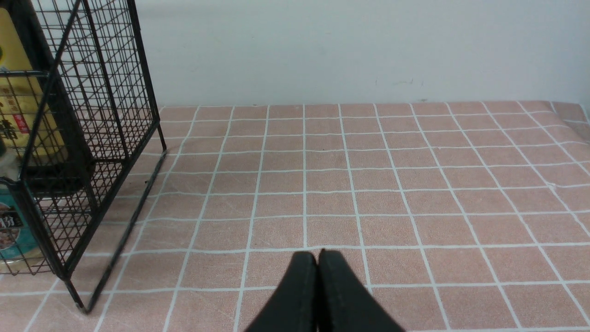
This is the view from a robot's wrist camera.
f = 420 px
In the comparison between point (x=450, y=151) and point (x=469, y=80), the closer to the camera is point (x=450, y=151).
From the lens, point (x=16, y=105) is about 31 cm away.
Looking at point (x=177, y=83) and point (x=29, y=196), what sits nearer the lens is point (x=29, y=196).
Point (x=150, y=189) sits 45 cm from the camera.
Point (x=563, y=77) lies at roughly 60 cm from the camera.
